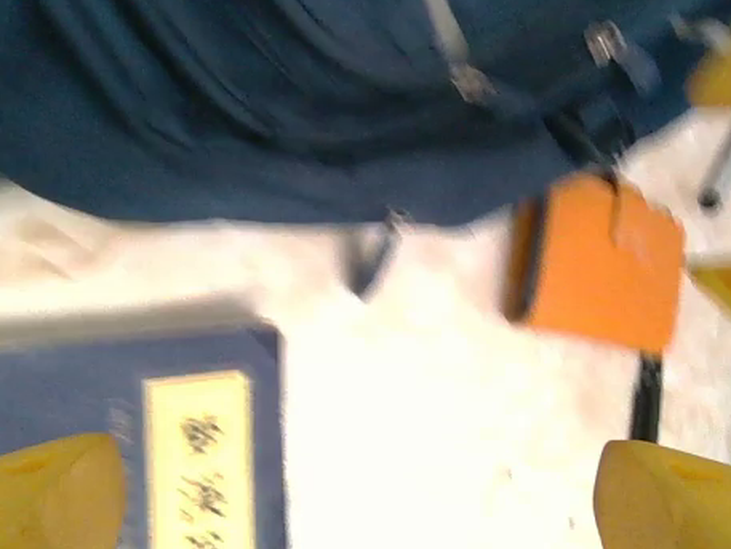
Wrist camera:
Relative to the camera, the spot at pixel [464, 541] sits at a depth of 11 in.
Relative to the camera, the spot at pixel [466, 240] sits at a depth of 11 in.
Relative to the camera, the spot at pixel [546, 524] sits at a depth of 12 in.
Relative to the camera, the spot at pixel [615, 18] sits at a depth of 9 in.
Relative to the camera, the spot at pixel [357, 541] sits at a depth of 10 in.
